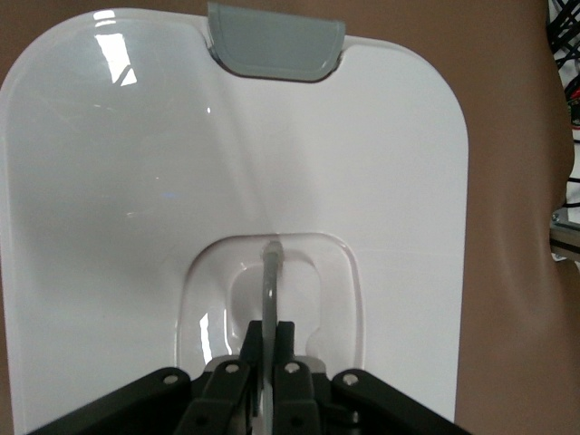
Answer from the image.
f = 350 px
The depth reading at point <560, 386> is 57.6 cm.
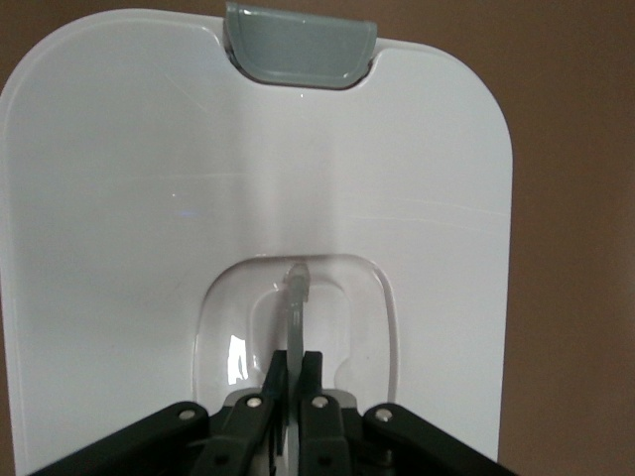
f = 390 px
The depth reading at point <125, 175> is 16.8 cm.
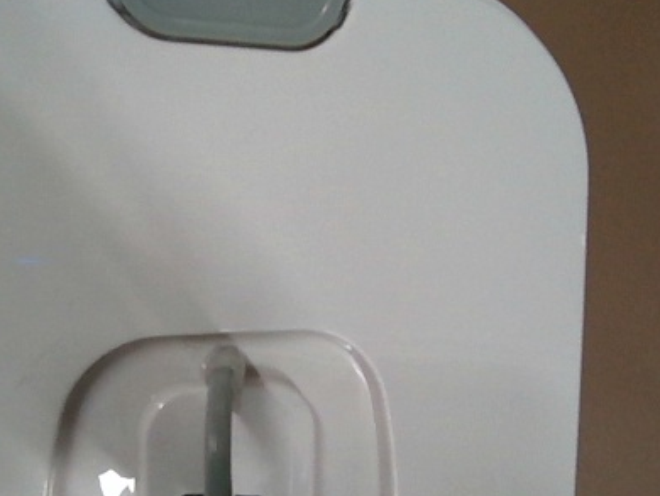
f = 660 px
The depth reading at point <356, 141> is 19.9 cm.
